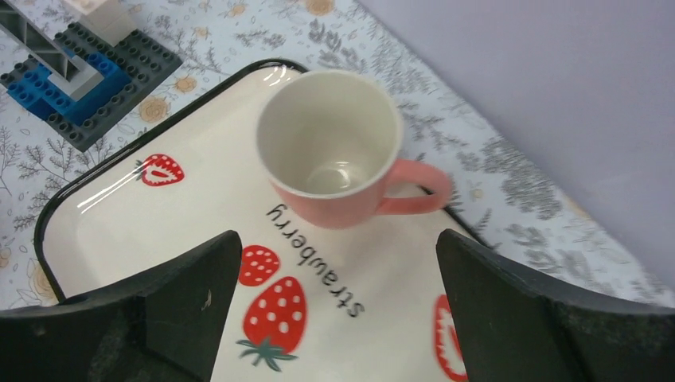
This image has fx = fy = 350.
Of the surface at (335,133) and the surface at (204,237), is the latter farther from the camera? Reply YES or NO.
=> YES
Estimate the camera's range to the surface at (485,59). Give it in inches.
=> 10.7
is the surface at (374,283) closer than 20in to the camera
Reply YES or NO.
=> YES
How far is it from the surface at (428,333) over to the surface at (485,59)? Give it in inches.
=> 8.4
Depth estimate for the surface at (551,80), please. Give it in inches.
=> 9.3
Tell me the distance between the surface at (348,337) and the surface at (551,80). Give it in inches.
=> 9.0
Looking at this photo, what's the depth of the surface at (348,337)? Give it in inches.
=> 9.7
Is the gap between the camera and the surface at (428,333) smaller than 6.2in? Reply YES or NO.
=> NO
